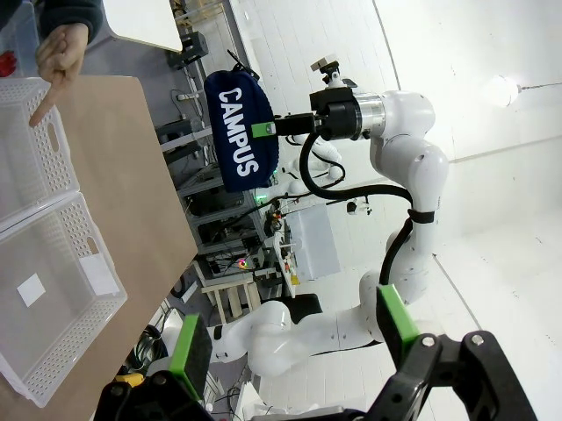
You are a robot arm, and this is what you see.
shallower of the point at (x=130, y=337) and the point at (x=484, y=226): point at (x=130, y=337)
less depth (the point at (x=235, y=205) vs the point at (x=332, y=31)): point at (x=235, y=205)
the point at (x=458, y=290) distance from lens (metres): 3.43
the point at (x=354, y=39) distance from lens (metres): 3.59
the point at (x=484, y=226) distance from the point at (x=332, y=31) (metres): 3.63
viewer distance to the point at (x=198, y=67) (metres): 3.60
